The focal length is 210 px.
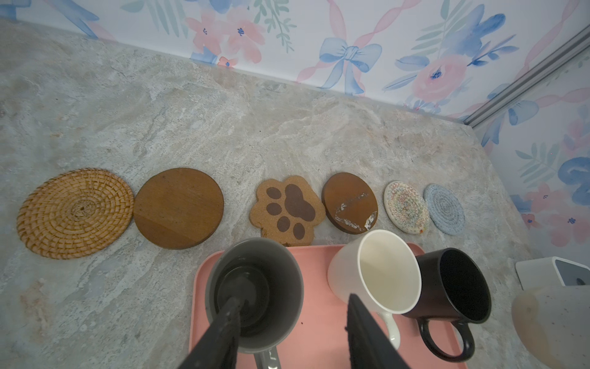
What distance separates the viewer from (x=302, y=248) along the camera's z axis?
29.9 centimetres

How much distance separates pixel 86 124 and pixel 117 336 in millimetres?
264

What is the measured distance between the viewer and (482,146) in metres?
0.586

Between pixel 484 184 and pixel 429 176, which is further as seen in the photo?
pixel 484 184

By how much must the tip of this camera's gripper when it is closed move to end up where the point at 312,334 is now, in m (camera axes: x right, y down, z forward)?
(0.027, 0.125, 0.169)

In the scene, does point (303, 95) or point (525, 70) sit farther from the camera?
point (525, 70)

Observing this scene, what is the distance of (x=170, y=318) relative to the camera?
0.760 feet

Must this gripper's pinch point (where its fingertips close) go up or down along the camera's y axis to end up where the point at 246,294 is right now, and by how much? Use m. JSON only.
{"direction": "down", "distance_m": 0.075}

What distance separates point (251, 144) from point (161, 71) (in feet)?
0.670

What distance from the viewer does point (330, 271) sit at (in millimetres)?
284

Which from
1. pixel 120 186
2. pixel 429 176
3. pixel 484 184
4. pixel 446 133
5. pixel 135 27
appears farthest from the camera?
pixel 446 133

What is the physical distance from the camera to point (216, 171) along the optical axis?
32.2 centimetres

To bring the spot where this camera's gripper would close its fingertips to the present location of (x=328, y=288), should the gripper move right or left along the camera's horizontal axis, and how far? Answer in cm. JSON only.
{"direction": "right", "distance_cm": 5.4}

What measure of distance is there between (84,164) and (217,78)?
0.249m

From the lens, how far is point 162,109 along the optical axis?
0.338 meters

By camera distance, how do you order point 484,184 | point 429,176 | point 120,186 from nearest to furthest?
point 120,186 → point 429,176 → point 484,184

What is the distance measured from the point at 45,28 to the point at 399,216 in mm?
673

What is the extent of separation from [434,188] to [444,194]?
0.083 ft

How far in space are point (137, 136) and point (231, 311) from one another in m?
0.325

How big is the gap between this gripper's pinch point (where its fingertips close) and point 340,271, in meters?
0.173

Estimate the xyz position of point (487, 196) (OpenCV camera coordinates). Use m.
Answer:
(0.469, 0.021, 0.492)

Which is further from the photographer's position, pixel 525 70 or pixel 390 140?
pixel 525 70

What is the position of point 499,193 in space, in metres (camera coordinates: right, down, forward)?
(0.518, 0.013, 0.513)

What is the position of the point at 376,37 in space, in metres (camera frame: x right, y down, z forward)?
(0.178, -0.293, 0.431)

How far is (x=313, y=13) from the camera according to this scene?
38.4 cm

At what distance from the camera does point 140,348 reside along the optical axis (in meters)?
0.214

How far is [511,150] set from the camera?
1.913 ft
